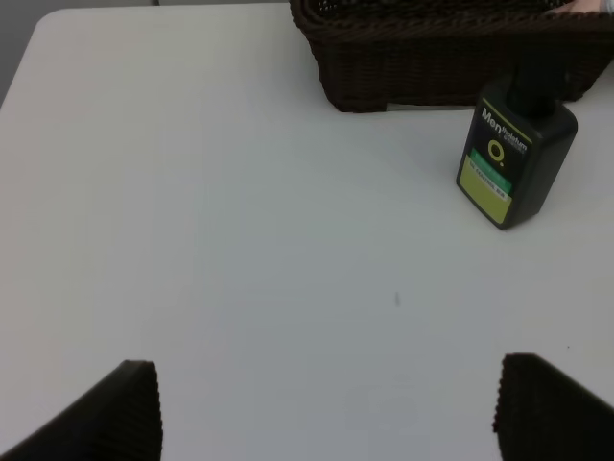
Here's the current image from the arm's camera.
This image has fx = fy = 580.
If the dark green bottle at pixel x=523, y=130 had to be moved to sit on the centre marker, should it go left or right?
=> Left
If the gripper moved sideways into the dark green bottle at pixel x=523, y=130, which side of the gripper, right or left, would trail behind the contact, as the camera sees it?
=> Left
